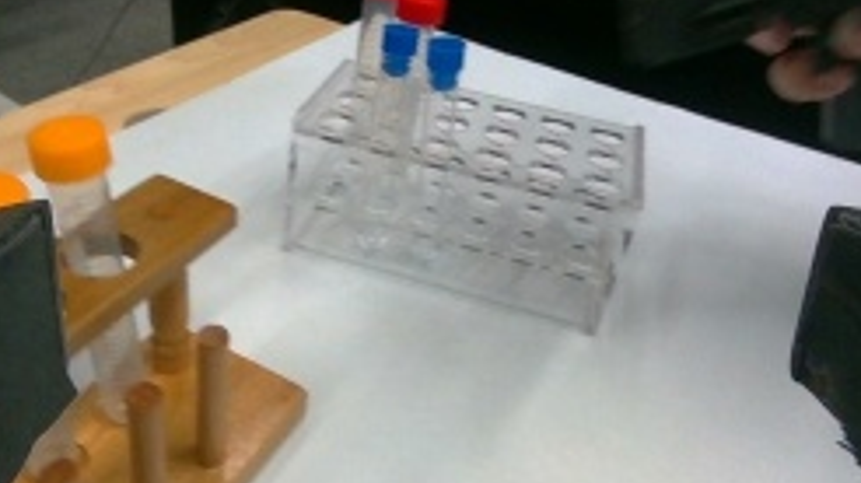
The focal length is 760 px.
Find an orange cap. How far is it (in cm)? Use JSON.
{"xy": [71, 138], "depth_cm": 20.4}
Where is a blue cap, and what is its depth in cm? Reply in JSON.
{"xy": [446, 47], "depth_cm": 31.5}
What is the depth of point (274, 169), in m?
0.441
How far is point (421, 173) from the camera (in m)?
0.334
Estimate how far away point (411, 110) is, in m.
0.356
